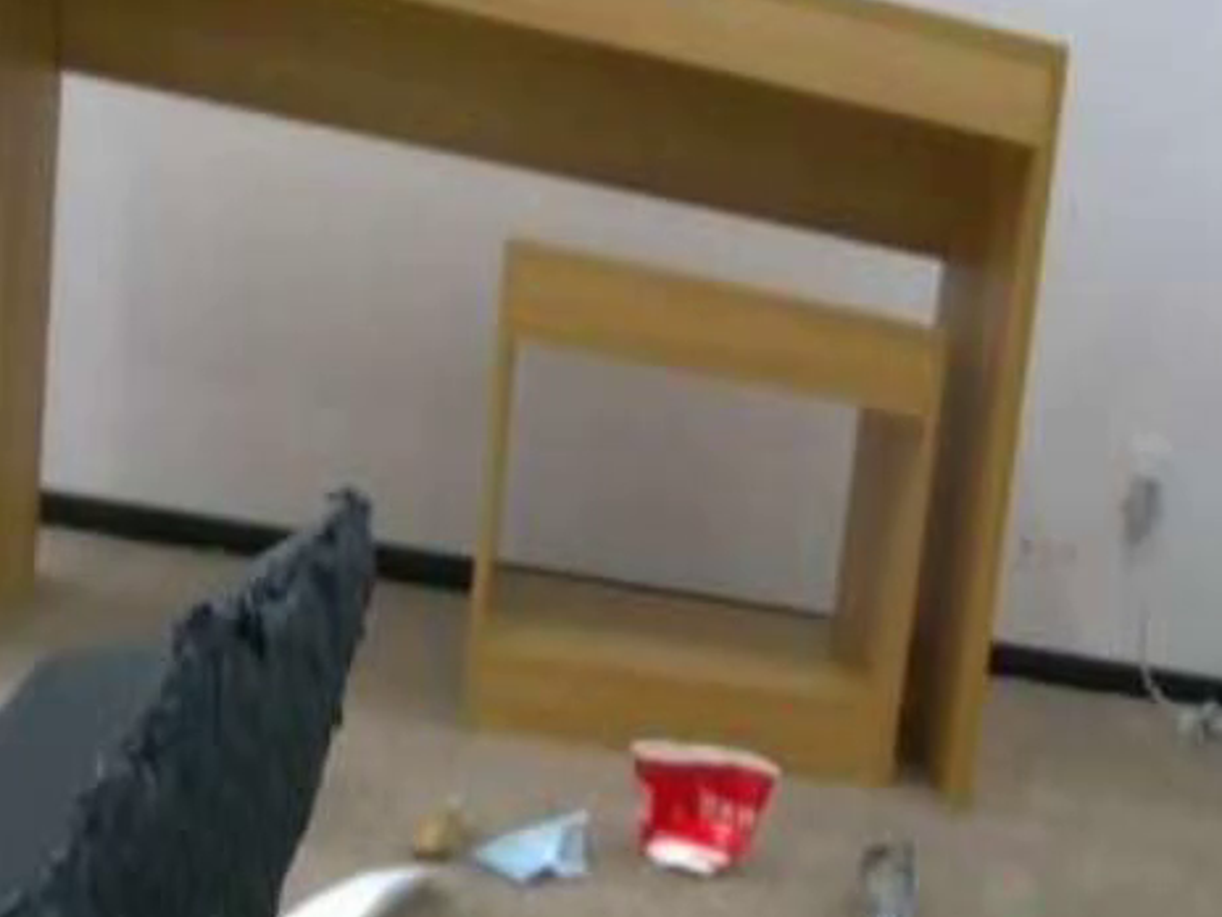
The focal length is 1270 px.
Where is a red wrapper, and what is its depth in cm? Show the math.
Location: (709, 797)
Endpoints: (643, 804), (760, 817)
Size in pixels = √((760 - 643)² + (817 - 804)²) = 118 px
Real size ≈ 12.7 cm
Distance = focal length · real size / size in pixels = 1270 · 12.7 / 118 = 136.7 cm
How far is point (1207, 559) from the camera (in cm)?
236.6
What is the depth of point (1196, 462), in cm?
233.6
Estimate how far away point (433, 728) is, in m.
1.596
